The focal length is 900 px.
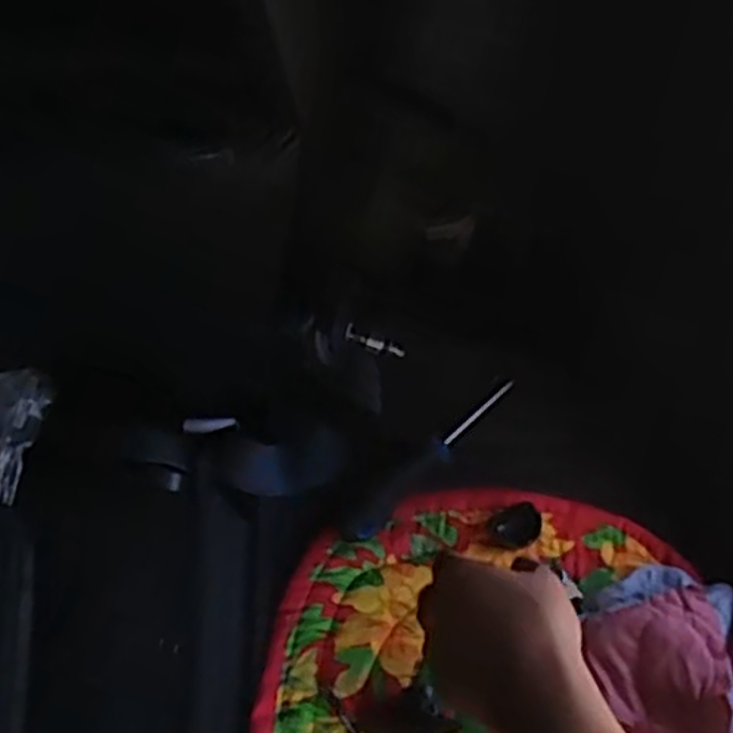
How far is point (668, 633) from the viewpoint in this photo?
2.147 ft

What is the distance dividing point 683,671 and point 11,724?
0.449 metres

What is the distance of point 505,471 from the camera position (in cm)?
75.1

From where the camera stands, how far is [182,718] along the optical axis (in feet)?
2.028

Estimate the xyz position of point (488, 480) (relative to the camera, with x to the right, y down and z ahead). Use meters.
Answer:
(0.101, 0.094, 0.750)

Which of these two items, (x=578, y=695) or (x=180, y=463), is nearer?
(x=578, y=695)

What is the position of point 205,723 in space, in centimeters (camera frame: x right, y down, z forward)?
(-11.3, 25.0, 62.8)

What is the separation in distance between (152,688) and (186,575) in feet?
0.265

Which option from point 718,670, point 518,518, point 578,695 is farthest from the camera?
point 518,518

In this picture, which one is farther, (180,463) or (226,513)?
(226,513)

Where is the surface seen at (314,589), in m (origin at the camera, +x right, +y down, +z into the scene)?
(-0.040, 0.172, 0.693)

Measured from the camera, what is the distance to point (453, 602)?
20.80 inches

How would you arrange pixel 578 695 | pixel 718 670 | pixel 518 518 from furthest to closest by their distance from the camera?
pixel 518 518, pixel 718 670, pixel 578 695

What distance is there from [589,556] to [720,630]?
0.356ft

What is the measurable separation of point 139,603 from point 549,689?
0.998ft

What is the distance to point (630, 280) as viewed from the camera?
0.700m

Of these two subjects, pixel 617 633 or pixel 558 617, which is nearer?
pixel 558 617

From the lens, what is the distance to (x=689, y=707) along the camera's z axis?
2.114 feet

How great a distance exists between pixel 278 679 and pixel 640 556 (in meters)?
0.299

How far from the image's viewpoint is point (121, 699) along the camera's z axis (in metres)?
0.599

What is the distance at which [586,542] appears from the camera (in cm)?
73.1

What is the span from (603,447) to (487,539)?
0.120 metres

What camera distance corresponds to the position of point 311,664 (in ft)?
2.198
